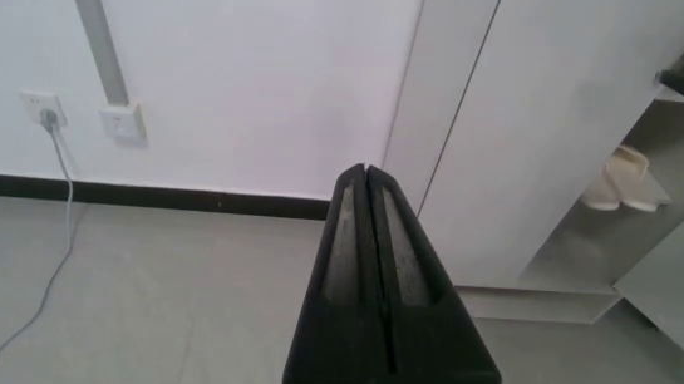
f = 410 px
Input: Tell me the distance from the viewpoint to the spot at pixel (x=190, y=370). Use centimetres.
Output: I'd estimate 78.6 centimetres.
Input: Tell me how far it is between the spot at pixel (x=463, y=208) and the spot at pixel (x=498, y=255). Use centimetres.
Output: I get 16.6 centimetres.
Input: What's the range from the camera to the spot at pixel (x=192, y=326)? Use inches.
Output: It's 33.2 inches away.
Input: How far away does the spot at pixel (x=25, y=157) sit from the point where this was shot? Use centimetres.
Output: 91.2 centimetres or so.
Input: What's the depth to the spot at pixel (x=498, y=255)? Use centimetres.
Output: 78.0 centimetres.
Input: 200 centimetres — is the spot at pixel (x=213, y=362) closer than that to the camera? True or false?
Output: True
